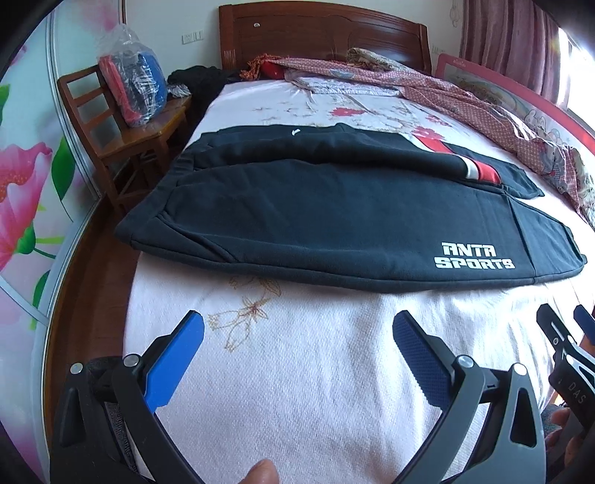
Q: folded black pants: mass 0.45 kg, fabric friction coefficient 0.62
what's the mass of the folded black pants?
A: 0.45 kg
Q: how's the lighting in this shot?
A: it's bright, with daylight coming in from the right that's blown out near the curtain.
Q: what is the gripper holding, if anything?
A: it isn't holding anything.
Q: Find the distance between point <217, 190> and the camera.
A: 0.249 m
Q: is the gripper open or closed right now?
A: it's open, with its jaws spread wide apart.
